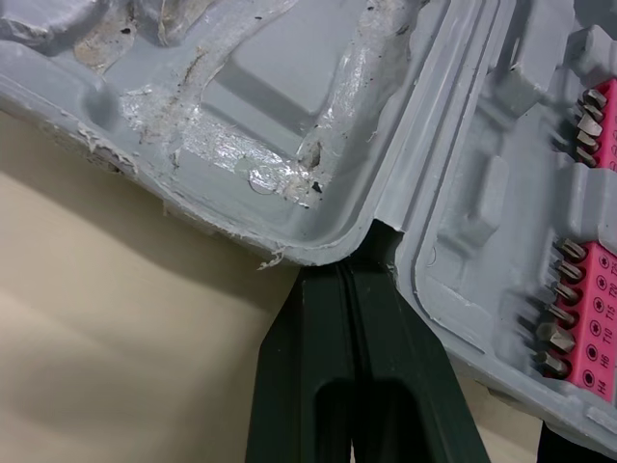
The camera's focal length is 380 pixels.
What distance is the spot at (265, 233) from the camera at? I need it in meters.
approx. 0.07 m
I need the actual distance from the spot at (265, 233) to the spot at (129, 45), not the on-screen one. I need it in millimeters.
approx. 59 mm
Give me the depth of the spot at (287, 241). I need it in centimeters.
approx. 8 cm
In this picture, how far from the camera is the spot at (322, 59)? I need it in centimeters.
approx. 11 cm
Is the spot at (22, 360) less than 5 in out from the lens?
yes
